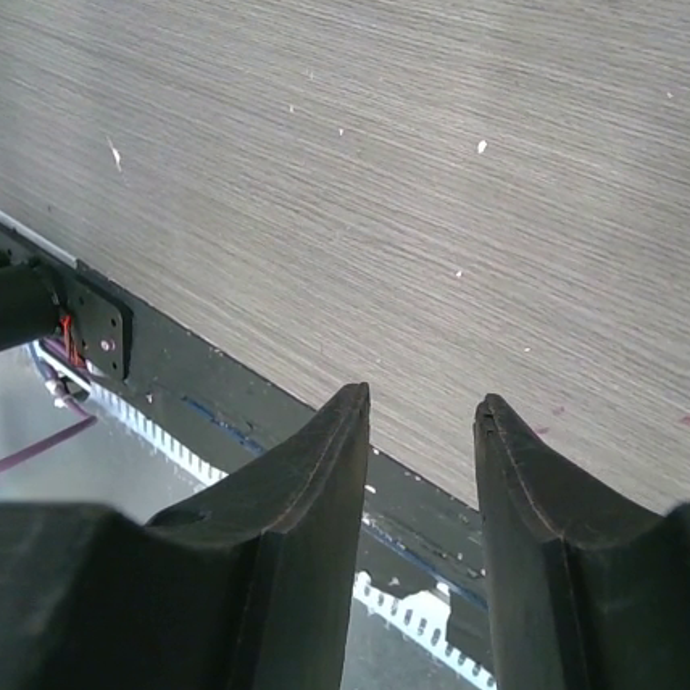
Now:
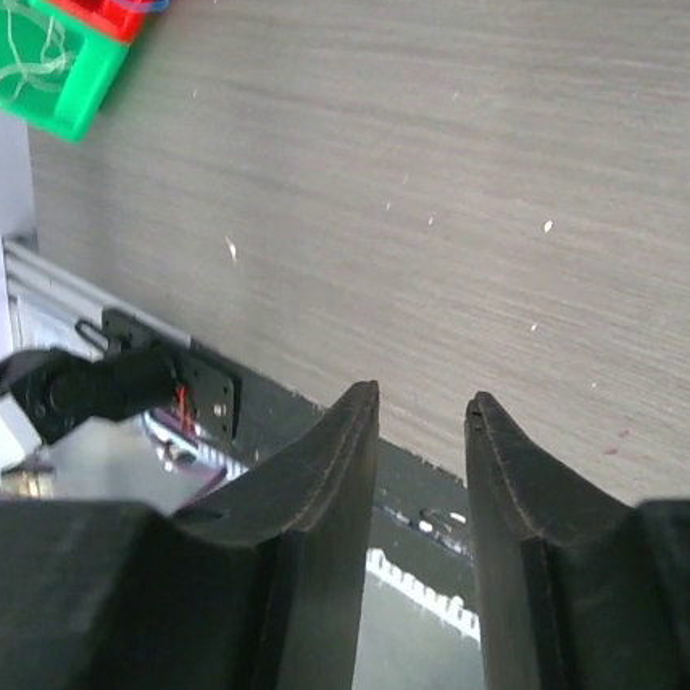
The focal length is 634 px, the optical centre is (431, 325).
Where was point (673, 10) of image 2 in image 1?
out of view
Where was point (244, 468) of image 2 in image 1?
[139, 412]
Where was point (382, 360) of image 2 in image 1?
[285, 300]
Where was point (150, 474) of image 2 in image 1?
[42, 409]
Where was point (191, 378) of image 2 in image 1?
[76, 305]
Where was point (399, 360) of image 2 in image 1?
[303, 302]
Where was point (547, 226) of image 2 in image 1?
[481, 146]
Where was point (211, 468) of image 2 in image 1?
[104, 408]
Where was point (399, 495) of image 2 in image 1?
hidden
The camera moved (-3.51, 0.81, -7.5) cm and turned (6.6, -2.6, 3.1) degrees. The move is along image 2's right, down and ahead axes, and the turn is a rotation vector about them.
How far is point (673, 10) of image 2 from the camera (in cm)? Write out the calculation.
In image 1: out of view, so can't triangulate
Depth by eye ~ 30.1 cm
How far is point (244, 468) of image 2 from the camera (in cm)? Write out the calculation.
In image 1: (139, 412)
Lens distortion: small
Corrected for the turn = (139, 412) rotated by (-6.6, 2.6, -3.1) degrees = (174, 501)
Disparity in x = 174 - 244 = -70 px
Pixels from centre = 174 - 431 = -257 px
Depth = (focal length * move right - pixels from centre * move ahead) / disparity = (634 * (-3.51) - (-257) * (-7.5)) / (-70) = (-2225.34 - 1927.5) / (-70) = -4152.84 / (-70) = 59.3 cm
